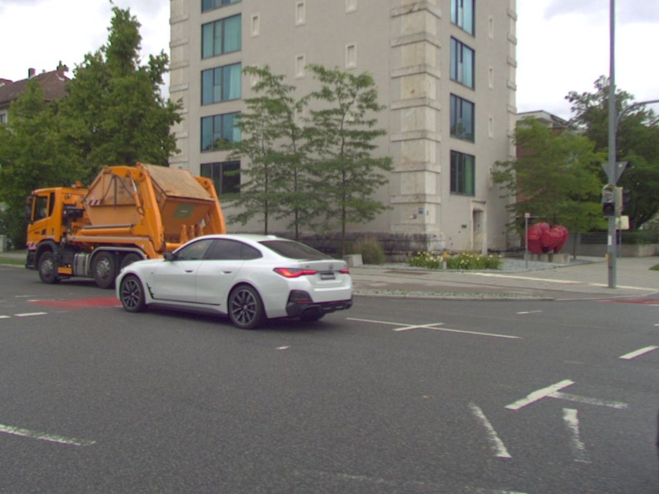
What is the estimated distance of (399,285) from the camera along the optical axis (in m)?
9.65

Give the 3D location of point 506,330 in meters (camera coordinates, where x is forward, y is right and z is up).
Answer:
(10.51, 2.83, -1.31)

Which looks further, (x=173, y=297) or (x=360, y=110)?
(x=360, y=110)

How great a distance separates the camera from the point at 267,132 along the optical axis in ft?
101

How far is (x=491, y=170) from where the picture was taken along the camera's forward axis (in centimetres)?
3679

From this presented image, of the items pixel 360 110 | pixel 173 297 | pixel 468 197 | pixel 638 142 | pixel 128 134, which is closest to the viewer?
pixel 173 297

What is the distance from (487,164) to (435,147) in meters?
6.87

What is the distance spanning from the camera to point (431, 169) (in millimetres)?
29861

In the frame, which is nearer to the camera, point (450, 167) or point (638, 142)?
point (450, 167)

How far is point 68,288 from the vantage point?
17129mm

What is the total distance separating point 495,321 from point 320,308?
4378 millimetres

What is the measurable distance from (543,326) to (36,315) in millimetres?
8734

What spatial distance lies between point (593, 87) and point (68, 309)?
5122 centimetres

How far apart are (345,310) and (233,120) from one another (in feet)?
79.1

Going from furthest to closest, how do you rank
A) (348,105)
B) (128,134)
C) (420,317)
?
1. (348,105)
2. (128,134)
3. (420,317)

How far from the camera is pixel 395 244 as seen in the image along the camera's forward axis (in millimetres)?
30057

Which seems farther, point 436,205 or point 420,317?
point 436,205

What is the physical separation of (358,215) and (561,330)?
17201 mm

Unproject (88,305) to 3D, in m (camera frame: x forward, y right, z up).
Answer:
(12.65, -5.04, -1.19)

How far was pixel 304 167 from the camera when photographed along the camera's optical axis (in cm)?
2744

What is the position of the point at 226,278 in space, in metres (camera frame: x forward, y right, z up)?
(9.69, -1.62, -0.49)

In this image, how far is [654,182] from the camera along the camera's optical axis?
48925 millimetres

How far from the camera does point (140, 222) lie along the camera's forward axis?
16196mm
